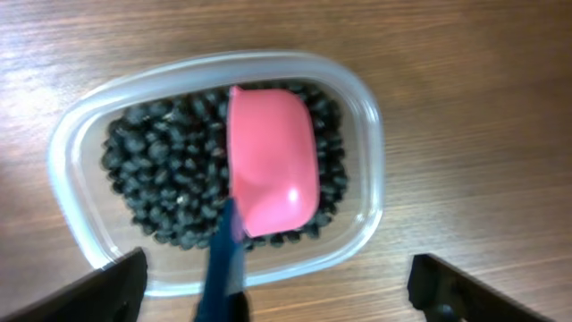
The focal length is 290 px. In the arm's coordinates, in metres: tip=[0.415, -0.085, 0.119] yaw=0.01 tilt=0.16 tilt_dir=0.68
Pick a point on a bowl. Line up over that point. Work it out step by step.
Bowl: pixel (96, 211)
Spot straight below the gripper: (272, 210)
Error right in the picture ≈ -0.090 m
Error up in the picture ≈ -0.011 m
Picture right, in the arm's axes = (cos(yaw), sin(yaw)) = (cos(0.01), sin(0.01)) = (1.000, 0.010)
Picture up, in the arm's axes = (-sin(yaw), cos(yaw)) = (-0.010, 1.000)
Move = error right * picture right + error up * picture up = -0.090 * (1.000, 0.010) + (-0.011) * (-0.010, 1.000) = (-0.090, -0.012) m
Target = tip + move = (0.415, -0.085) + (-0.090, -0.012) = (0.325, -0.097) m
Distance to move = sqrt((-0.090)^2 + (-0.012)^2) = 0.091 m
Lined up to begin with (within 0.02 m)? 0.091 >= 0.02, so no
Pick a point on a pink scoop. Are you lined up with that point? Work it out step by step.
Pink scoop: pixel (274, 184)
Spot straight below the gripper: (272, 210)
Error right in the picture ≈ 0.001 m
Error up in the picture ≈ 0.012 m
Picture right, in the arm's axes = (cos(yaw), sin(yaw)) = (cos(0.01), sin(0.01)) = (1.000, 0.010)
Picture up, in the arm's axes = (-sin(yaw), cos(yaw)) = (-0.010, 1.000)
Move = error right * picture right + error up * picture up = 0.001 * (1.000, 0.010) + 0.012 * (-0.010, 1.000) = (0.001, 0.012) m
Target = tip + move = (0.415, -0.085) + (0.001, 0.012) = (0.416, -0.073) m
Distance to move = sqrt(0.001^2 + 0.012^2) = 0.012 m
Lined up (within 0.02 m)? 0.012 < 0.02, so yes
